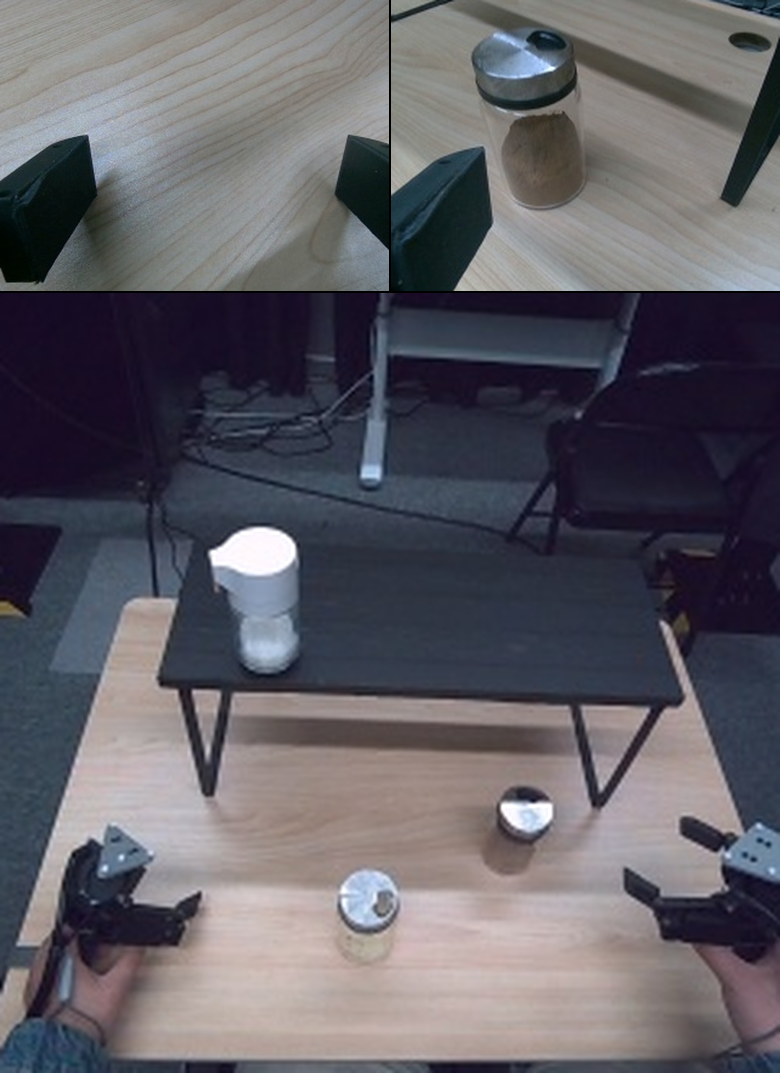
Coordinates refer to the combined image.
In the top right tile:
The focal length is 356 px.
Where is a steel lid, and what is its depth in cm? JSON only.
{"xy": [523, 73], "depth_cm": 16.6}
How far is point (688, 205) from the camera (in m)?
0.237
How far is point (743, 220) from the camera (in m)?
0.229
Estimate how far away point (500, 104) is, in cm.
17.7
